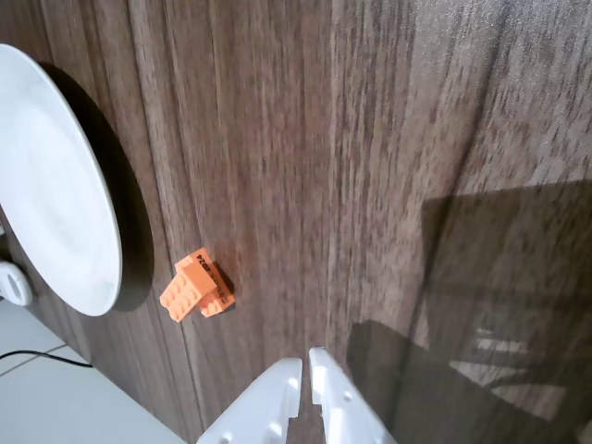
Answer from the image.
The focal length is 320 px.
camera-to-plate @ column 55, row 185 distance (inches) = 9.8
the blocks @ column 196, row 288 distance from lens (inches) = 6.0
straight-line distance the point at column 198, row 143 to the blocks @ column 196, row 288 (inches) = 2.7
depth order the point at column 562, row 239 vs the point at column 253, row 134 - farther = point at column 253, row 134
